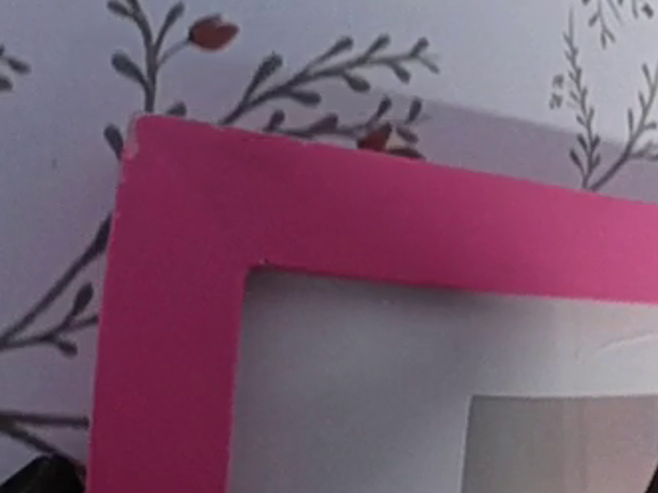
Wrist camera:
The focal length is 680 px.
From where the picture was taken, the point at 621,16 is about 0.154 m away.
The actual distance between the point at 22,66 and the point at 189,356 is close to 0.058 m.
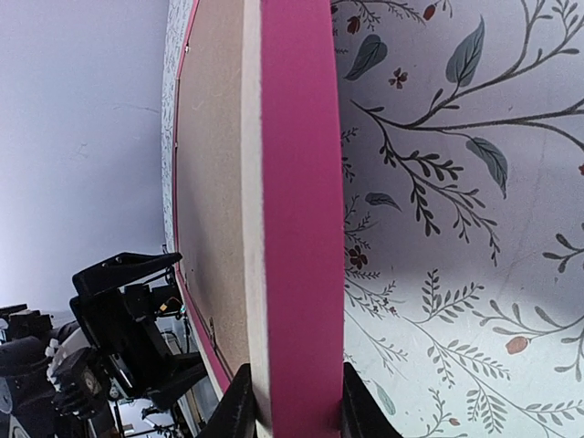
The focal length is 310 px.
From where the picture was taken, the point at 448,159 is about 0.123 m away.
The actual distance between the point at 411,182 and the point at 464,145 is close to 0.033 m.
